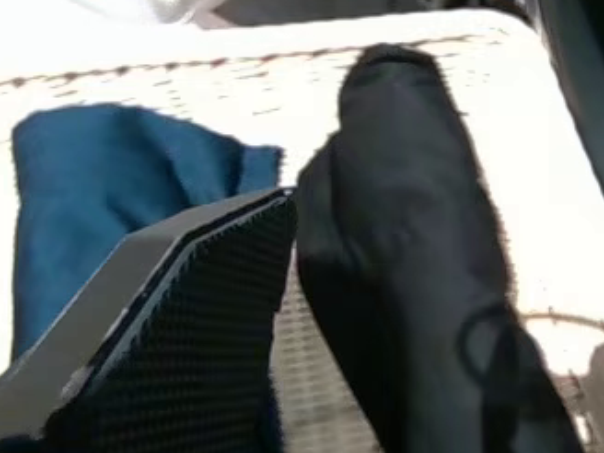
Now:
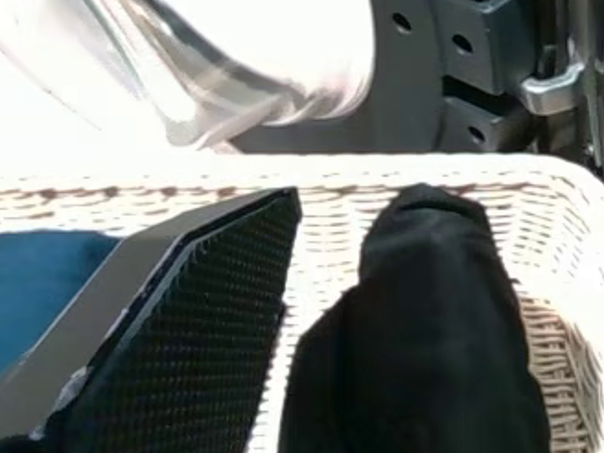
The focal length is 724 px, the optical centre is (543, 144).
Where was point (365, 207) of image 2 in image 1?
[337, 64]
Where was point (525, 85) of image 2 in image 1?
out of view
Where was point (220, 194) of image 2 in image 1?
[212, 65]
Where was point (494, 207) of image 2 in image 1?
[443, 55]
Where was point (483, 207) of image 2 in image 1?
[434, 56]
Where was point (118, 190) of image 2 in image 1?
[128, 68]
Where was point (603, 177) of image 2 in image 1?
[532, 25]
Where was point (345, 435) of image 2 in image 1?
[346, 241]
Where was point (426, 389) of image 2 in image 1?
[404, 204]
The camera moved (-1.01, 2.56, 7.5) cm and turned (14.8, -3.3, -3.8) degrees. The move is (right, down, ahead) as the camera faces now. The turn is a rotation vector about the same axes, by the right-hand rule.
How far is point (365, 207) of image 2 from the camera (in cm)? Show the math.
Same point in image 1: (337, 64)
Lens distortion: small
Corrected for the turn = (337, 64) rotated by (-14.8, 3.3, 3.8) degrees = (381, 240)
Parallax in y = 240 - 207 = 33 px
Pixels from centre = 240 - 144 = 96 px
Depth = (focal length · move down - pixels from centre · move ahead) / parallax = (724 · 2.56 - 96 · 7.5) / 33 = (1853.44 - 720) / 33 = 1133.44 / 33 = 34.3 cm
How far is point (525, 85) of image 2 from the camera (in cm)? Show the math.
Same point in image 1: out of view, so can't triangulate
Depth ≈ 32.4 cm
